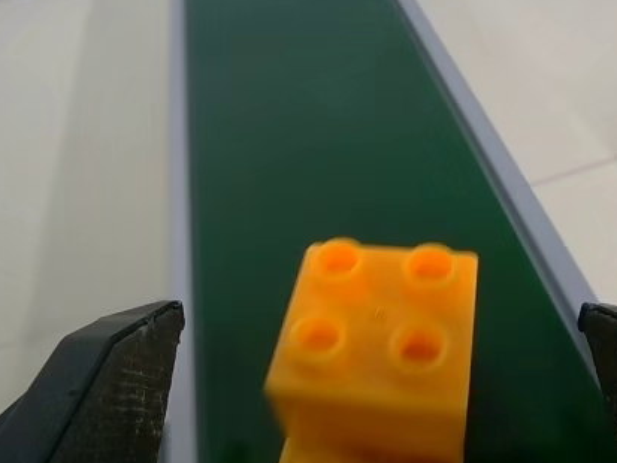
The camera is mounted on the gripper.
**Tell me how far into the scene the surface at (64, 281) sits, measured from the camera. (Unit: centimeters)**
25.4cm from the camera.

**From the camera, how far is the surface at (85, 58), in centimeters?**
Approximately 38.2cm.

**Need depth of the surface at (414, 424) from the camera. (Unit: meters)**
About 0.083m.

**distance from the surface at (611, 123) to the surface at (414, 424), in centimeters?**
23.3cm

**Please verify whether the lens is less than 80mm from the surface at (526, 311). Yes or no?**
No

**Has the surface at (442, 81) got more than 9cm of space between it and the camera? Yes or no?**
Yes

